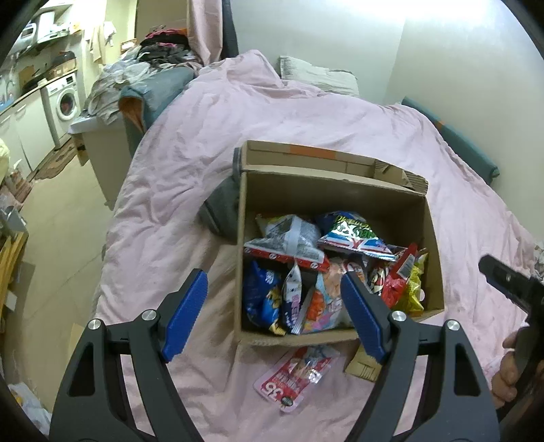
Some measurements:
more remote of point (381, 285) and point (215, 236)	point (215, 236)
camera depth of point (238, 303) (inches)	7.0
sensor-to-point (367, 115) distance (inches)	34.9
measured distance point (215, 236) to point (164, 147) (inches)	8.7
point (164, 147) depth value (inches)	14.5
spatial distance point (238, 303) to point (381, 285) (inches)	6.8
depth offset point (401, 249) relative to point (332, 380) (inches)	1.9
